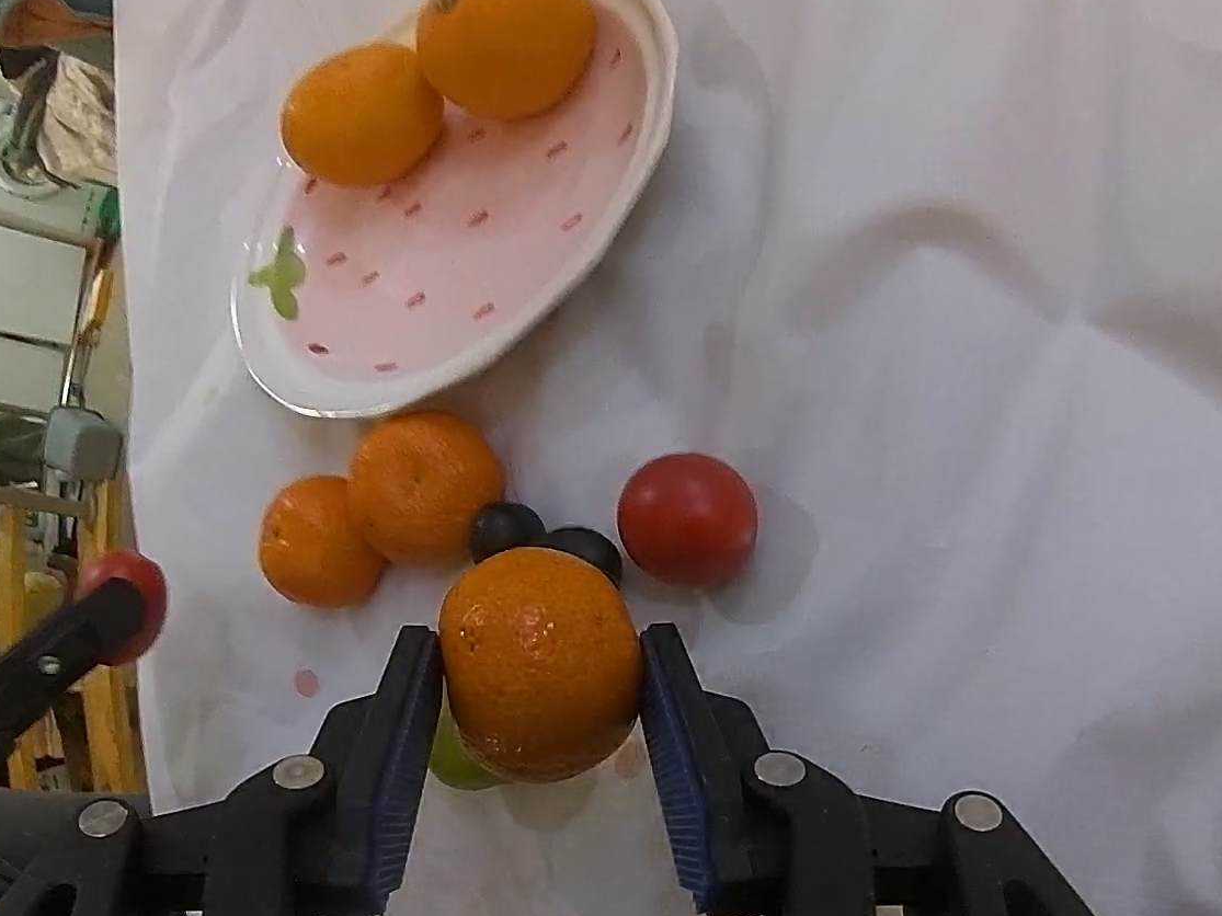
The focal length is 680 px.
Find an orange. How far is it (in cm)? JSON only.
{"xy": [541, 663], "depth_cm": 10.4}
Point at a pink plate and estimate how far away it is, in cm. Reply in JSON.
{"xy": [457, 272], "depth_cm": 22.4}
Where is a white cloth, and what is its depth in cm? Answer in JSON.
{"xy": [1005, 403], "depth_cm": 11.7}
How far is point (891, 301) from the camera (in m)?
0.134
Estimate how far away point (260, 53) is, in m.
0.320
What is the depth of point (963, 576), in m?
0.116
